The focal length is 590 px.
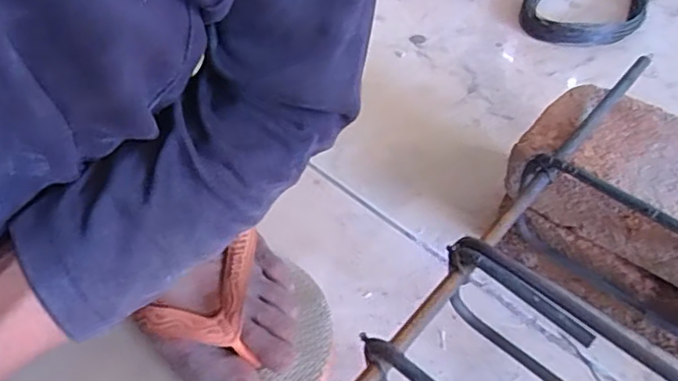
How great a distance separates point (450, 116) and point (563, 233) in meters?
0.19

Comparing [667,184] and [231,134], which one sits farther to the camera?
[667,184]

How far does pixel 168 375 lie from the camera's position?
37.2 cm

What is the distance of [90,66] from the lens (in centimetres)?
15.5

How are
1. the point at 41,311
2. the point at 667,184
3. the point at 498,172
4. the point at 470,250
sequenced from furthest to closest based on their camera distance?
the point at 498,172 > the point at 667,184 > the point at 470,250 > the point at 41,311

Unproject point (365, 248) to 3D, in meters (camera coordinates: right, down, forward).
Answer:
(0.020, 0.042, 0.444)

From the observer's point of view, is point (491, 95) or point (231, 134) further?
point (491, 95)

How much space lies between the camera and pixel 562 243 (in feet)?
1.26

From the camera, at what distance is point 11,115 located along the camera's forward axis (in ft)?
0.55

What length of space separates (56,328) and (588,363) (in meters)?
0.30

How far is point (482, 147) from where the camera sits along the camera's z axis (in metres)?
0.51

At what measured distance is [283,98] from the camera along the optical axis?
25.3 cm

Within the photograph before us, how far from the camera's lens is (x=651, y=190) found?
0.34m

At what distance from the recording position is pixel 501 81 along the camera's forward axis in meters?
0.59

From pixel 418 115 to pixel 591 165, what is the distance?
8.20 inches

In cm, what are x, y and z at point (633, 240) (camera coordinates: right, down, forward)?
(17.6, 2.9, 34.8)

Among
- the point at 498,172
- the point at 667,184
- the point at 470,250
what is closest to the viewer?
the point at 470,250

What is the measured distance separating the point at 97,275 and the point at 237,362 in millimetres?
126

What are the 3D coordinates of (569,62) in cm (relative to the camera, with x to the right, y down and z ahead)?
(24.8, -13.9, 61.3)

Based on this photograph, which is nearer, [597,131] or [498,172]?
[597,131]

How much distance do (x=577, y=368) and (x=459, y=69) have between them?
1.069 feet

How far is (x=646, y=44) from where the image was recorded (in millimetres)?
623

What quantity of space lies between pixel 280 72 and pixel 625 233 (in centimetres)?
23.5
